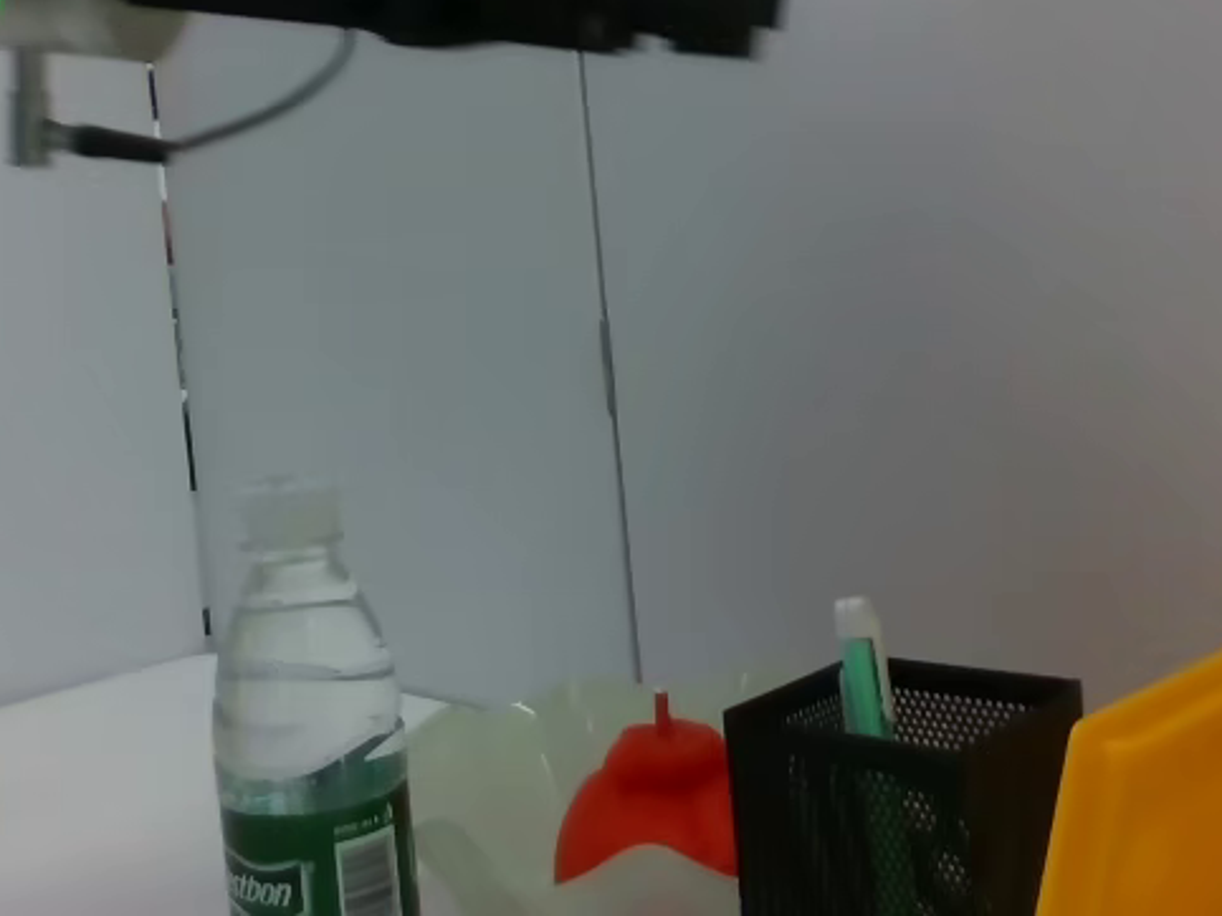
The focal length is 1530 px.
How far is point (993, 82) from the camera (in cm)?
58.5
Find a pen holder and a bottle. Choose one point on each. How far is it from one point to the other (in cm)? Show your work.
Pen holder: at (924, 821), depth ≈ 39.1 cm
Bottle: at (309, 762), depth ≈ 47.2 cm
Difference across the image ≈ 16.5 cm
Depth difference = 47.2 − 39.1 = 8.1 cm
Total distance = √(difference across the image² + depth difference²) = √(16.5² + 8.1²) = 18.4 cm
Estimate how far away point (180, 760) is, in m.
0.816
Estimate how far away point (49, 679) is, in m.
0.990
